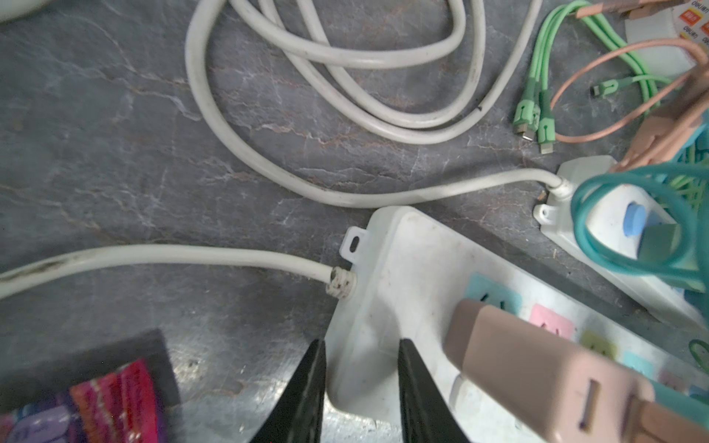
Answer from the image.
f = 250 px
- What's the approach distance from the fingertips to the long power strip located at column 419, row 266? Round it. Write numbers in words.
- Two centimetres
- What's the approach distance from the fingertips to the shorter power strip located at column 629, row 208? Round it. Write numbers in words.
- Eight centimetres
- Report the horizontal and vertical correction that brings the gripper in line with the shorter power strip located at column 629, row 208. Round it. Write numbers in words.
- Right seventeen centimetres and up two centimetres
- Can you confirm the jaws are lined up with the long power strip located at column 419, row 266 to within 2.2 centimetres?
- Nope
